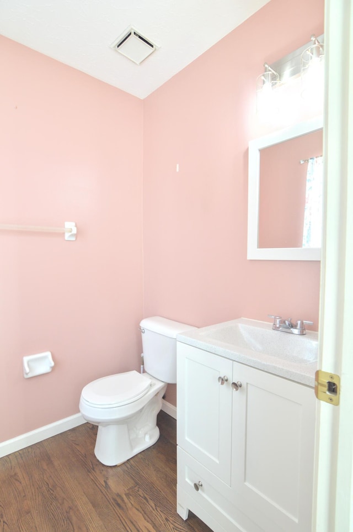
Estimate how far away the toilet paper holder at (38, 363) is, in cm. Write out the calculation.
Opposite edges: (23, 368), (53, 361)
Physical size ≈ 20.8 cm
Size in pixels = sqrt((53 - 23)^2 + (368 - 361)^2) = 31 px
Focal length ≈ 260 px
Distance from the camera = focal length * physical size / size in pixels = 260 * 20.8 / 31 = 174.5 cm
